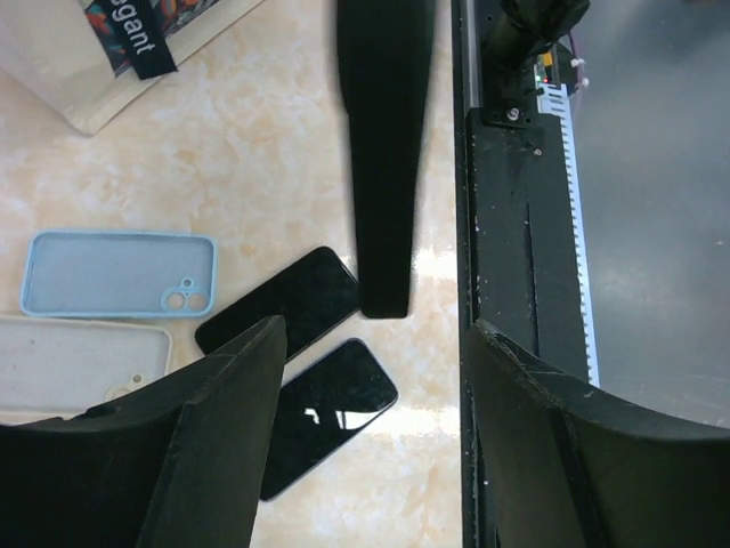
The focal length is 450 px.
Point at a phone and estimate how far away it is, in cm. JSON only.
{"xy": [313, 291], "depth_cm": 41.2}
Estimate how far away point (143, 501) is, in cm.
6.3
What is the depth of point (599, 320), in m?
0.467
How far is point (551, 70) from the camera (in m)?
0.554
